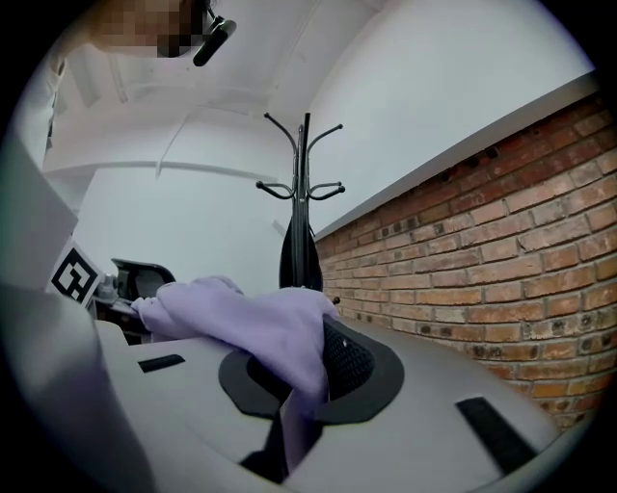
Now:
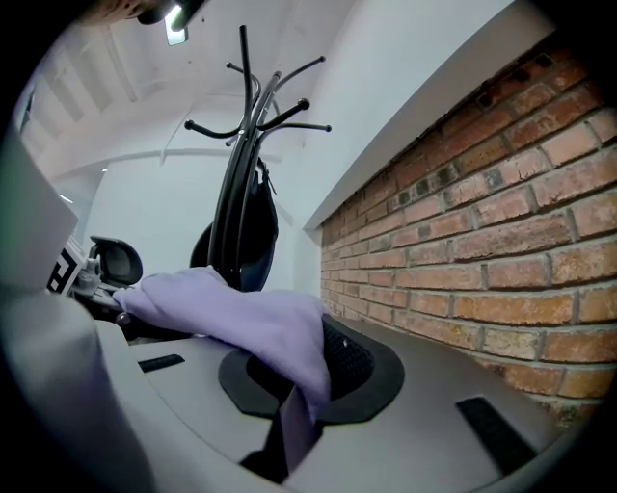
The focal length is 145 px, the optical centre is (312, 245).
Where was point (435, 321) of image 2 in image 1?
[407, 307]
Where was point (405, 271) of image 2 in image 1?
[386, 279]
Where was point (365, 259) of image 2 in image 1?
[358, 271]
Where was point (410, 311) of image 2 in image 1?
[391, 303]
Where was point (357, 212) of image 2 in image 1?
[349, 236]
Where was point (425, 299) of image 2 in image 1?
[400, 295]
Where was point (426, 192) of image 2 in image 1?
[399, 230]
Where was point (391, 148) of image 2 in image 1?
[380, 202]
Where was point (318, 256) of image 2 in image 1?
hidden
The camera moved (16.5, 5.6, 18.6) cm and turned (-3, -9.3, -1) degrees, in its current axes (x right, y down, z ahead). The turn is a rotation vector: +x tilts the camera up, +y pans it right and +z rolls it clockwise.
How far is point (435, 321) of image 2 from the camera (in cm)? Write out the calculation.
Match in image 1: (407, 307)
Lens distortion: too large to triangulate
Depth by eye ≈ 24.7 cm
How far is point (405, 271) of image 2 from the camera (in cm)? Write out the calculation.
Match in image 1: (386, 279)
Lens distortion: too large to triangulate
Depth by eye ≈ 35.6 cm
